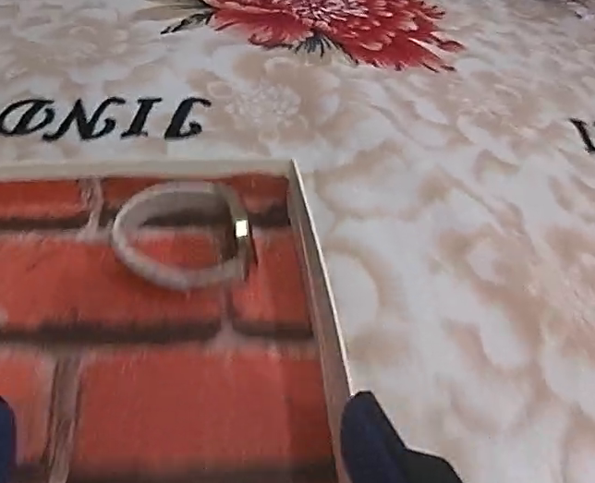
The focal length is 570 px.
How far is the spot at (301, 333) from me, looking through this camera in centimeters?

Its depth is about 27.6 centimeters.

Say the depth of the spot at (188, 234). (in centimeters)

31.3 centimeters or so.

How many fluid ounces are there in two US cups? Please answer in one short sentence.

There are 16 US fluid ounces in two US cups.

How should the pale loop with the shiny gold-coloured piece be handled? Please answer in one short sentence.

It should be grasped gently, taking care not to scratch the shiny piece.

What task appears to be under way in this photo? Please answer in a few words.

Picking up or placing a pale band.

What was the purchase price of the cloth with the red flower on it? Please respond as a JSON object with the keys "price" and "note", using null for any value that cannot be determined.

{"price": null, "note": "The purchase price cannot be determined from the photo."}

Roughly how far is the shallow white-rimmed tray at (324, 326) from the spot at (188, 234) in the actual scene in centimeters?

Estimated: 9.9 centimeters.

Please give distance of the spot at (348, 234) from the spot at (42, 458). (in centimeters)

Around 19.9 centimeters, point to point.

